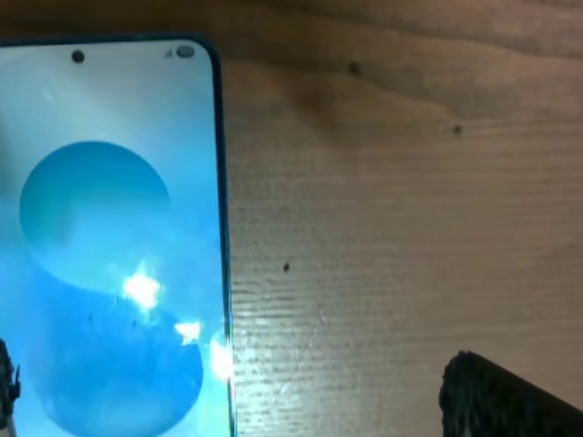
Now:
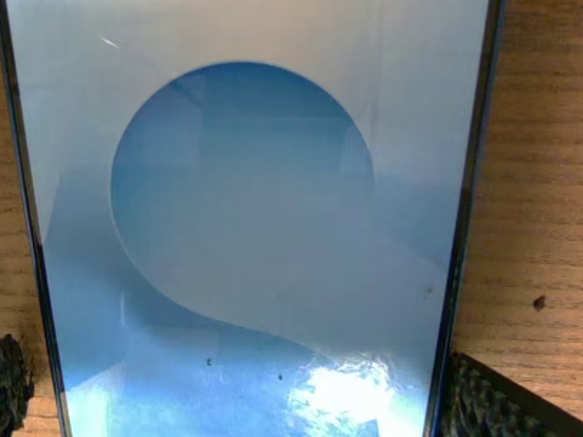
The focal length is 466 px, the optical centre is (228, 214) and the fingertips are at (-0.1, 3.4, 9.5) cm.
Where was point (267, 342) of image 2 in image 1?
[124, 303]
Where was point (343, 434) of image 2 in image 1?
[179, 358]
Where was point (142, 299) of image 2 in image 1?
[46, 281]
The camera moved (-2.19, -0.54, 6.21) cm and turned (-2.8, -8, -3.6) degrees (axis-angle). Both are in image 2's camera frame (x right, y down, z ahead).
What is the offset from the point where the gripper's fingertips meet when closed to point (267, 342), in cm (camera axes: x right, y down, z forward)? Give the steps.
Same point in image 1: (124, 303)
Lens distortion: small
Without the rotation = (124, 303) rotated by (2.8, 8, 3.6) degrees = (187, 273)
Shift in x = 187 − 267 = -80 px
Pixels from centre = 187 − 228 = -41 px
Depth = (focal length × move right − pixels from centre × move ahead) / shift = (466 × (-2.19) − (-41) × 6.21) / (-80) = (-1020.54 − (-254.61)) / (-80) = -765.93 / (-80) = 9.6 cm
Right of the camera = (x − centre x) × depth / focal length = (267 − 228) × 9.6 / 466 = 0.8 cm
Down from the camera = (y − centre y) × depth / focal length = (342 − 214) × 9.6 / 466 = 2.6 cm
From the fingertips = (right, down, depth) − fingertips = (0.8, 2.6, 9.6) − (-0.1, 3.4, 9.5) = (0.9, -0.8, 0.1) cm
Between the fingers? yes
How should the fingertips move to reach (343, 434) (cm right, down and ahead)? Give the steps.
Same point in image 1: (179, 358)
Lens distortion: small
Without the rotation = (179, 358) rotated by (2.8, 8, 3.6) degrees = (236, 331)
Shift in x = 236 − 343 = -107 px
Pixels from centre = 236 − 228 = 8 px
Depth = (focal length × move right − pixels from centre × move ahead) / shift = (466 × (-2.19) − 8 × 6.21) / (-107) = (-1020.54 − 49.68) / (-107) = -1070.22 / (-107) = 10.0 cm
Right of the camera = (x − centre x) × depth / focal length = (343 − 228) × 10.0 / 466 = 2.5 cm
Down from the camera = (y − centre y) × depth / focal length = (434 − 214) × 10.0 / 466 = 4.7 cm
From the fingertips = (right, down, depth) − fingertips = (2.5, 4.7, 10.0) − (-0.1, 3.4, 9.5) = (2.6, 1.3, 0.5) cm
Between the fingers? maybe
